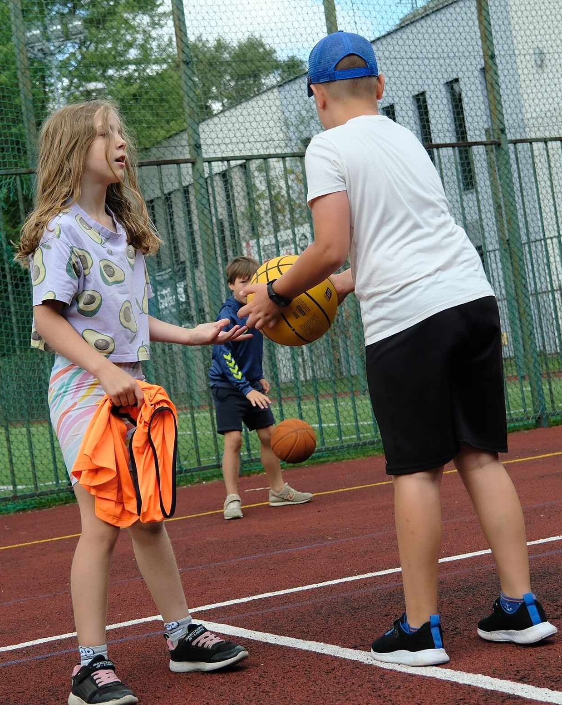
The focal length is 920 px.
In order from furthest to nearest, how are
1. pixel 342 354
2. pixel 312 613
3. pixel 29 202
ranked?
pixel 342 354
pixel 29 202
pixel 312 613

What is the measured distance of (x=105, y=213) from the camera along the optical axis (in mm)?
3368

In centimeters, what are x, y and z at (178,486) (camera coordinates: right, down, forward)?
(-101, 132, 911)

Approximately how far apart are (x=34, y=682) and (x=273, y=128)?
23.9 ft

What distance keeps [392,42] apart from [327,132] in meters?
7.67

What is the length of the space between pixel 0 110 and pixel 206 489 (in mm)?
4168

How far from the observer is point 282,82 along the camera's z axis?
9623 millimetres

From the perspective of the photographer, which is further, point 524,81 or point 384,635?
point 524,81

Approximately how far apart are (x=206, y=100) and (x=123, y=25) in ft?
3.60

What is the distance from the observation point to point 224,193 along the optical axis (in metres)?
9.59

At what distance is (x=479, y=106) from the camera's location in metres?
10.6

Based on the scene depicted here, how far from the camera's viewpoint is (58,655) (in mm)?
3690

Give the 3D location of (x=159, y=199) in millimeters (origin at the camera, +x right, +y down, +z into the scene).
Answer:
(-1265, -1591, 9587)

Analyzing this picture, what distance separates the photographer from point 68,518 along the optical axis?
7.92 m

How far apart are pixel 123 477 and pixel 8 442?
6.14m

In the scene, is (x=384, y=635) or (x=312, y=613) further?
(x=312, y=613)

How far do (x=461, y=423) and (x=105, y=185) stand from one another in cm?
151

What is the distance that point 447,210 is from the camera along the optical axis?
3.18 m

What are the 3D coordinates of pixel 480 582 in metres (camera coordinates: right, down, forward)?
(0.86, 0.99, 3.98)

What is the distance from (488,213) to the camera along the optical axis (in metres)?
11.0

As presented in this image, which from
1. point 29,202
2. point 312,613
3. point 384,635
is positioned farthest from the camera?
point 29,202

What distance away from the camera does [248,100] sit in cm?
950

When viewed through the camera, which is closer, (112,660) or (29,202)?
(112,660)
